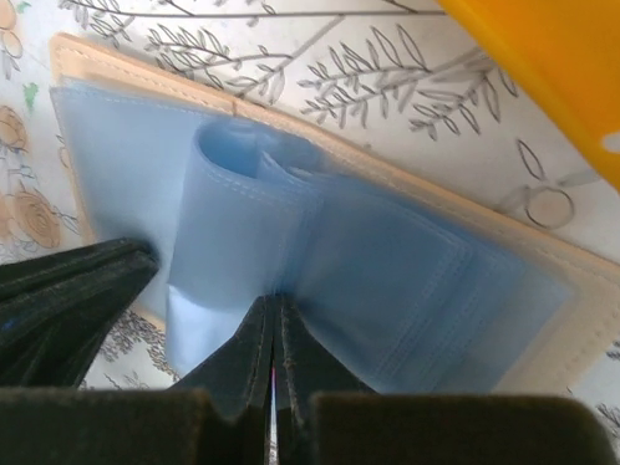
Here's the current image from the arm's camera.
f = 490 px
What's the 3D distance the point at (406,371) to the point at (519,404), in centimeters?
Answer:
Close to 11 cm.
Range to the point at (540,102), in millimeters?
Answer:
70 mm, roughly.
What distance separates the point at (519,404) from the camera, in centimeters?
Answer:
Around 3 cm.
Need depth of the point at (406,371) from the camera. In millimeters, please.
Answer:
Estimated at 137 mm.
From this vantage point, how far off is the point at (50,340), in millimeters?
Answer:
It's 143 mm away.
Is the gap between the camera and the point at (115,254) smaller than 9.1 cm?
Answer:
No
